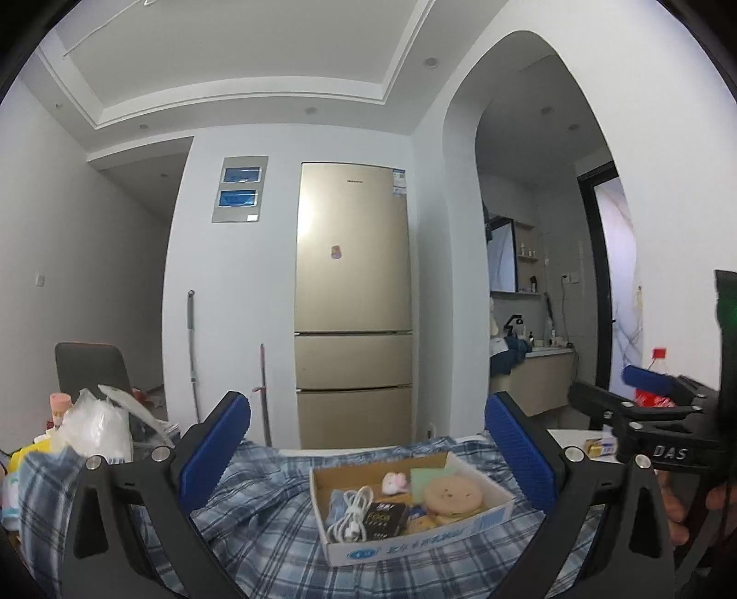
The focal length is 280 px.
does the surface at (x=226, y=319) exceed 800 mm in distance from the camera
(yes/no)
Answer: Yes.
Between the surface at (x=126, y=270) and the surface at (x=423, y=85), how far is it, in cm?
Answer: Best guess: 337.9 cm.
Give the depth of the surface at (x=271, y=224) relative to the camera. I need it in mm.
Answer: That's 1657 mm.
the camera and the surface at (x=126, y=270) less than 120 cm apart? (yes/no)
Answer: No.
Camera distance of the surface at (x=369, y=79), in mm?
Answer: Estimated at 1504 mm.
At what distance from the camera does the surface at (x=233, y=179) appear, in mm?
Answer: About 1612 mm from the camera.
